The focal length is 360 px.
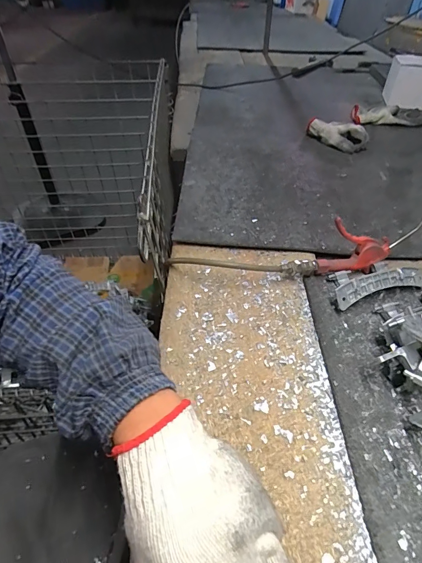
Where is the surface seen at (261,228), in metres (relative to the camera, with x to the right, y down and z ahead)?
(0.087, -0.092, 0.605)

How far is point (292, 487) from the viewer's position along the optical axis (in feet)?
1.09

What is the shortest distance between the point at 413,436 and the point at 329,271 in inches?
9.25

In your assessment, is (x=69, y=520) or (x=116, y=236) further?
(x=116, y=236)

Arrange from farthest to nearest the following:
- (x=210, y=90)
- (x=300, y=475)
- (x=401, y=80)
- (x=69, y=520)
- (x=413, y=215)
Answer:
(x=210, y=90), (x=401, y=80), (x=413, y=215), (x=69, y=520), (x=300, y=475)

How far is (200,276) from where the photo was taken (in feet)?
1.73

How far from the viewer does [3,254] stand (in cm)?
31.0

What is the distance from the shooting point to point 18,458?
0.45 m

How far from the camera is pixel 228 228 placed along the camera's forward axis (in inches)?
23.70

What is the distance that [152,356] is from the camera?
30.8 centimetres

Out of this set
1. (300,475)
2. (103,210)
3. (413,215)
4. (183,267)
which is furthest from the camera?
(103,210)

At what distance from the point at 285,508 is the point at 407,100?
1.12 metres

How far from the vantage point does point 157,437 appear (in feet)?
0.85

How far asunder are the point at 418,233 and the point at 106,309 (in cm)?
55.7

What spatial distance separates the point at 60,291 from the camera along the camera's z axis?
31.9cm

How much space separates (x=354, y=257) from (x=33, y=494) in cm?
50.9

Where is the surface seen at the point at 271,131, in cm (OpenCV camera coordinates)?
(15.7, -39.0, 90.2)

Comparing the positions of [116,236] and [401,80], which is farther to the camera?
[116,236]

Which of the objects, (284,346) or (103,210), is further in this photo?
(103,210)

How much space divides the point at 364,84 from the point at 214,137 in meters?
0.76

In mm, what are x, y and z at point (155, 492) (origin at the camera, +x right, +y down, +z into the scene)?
(-35, 137, 241)

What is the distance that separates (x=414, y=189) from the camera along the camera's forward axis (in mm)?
716

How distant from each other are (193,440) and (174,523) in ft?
0.17
